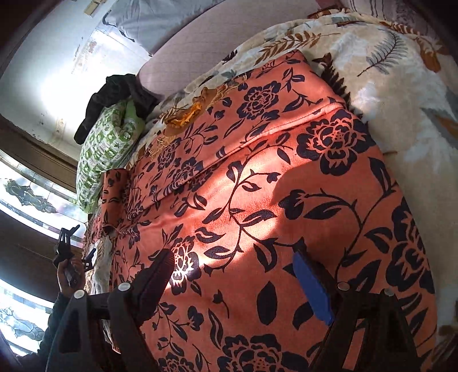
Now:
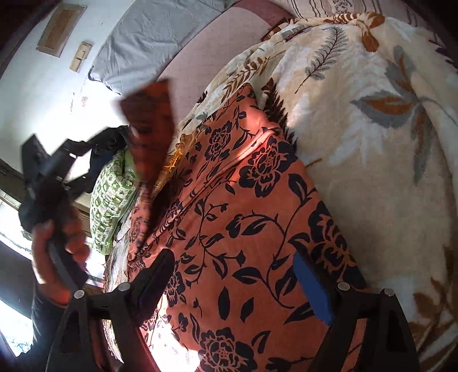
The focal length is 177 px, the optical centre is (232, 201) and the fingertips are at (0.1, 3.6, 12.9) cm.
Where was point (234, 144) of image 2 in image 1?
[284, 106]
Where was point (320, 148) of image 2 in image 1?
[395, 141]
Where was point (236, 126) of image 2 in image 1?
[287, 88]
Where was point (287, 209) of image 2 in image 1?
[367, 197]
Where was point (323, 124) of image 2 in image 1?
[395, 117]
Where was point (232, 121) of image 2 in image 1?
[281, 82]
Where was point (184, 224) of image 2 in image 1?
[207, 189]
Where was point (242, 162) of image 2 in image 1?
[299, 128]
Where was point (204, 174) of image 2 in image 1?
[239, 133]
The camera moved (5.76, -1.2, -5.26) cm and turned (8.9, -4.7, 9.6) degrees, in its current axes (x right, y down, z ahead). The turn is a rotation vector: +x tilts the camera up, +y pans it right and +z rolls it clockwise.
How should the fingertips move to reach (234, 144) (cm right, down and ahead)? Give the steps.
Same point in image 1: (284, 106)
Lens distortion: too large to triangulate
Depth by eye ≈ 24.2 cm
Right of the camera ≈ 0.2 cm
Down from the camera ≈ -8.1 cm
From the fingertips = (right, down, depth) - fingertips = (0.2, -8.1, 24.2) - (0.1, 3.6, 12.9) = (0.1, -11.7, 11.3) cm
Between the fingers? no
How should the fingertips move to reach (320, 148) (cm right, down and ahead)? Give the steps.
Same point in image 1: (395, 141)
Lens distortion: too large to triangulate
Depth by eye ≈ 14.8 cm
Right of the camera ≈ 8.4 cm
Down from the camera ≈ -5.0 cm
From the fingertips = (right, down, depth) - fingertips = (8.4, -5.0, 14.8) - (0.1, 3.6, 12.9) = (8.3, -8.6, 1.9) cm
Between the fingers? no
